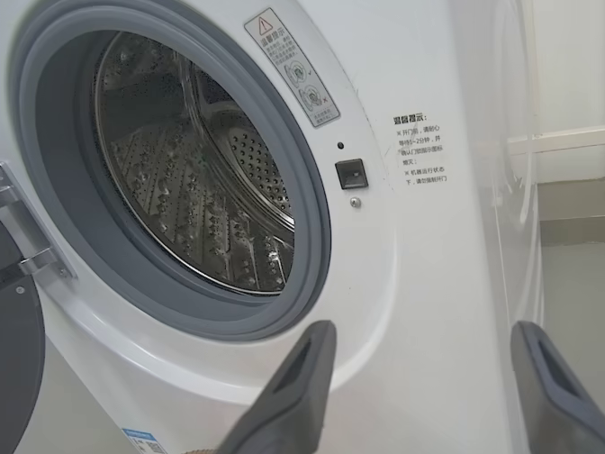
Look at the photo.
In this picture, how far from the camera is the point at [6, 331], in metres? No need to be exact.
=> about 0.52 m
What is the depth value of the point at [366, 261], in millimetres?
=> about 354 mm
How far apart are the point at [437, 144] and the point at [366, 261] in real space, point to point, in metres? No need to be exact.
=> about 0.12 m
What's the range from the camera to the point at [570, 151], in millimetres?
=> about 939 mm
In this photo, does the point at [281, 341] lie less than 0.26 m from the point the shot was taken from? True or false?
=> false
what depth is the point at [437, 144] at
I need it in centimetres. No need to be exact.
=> about 26 cm
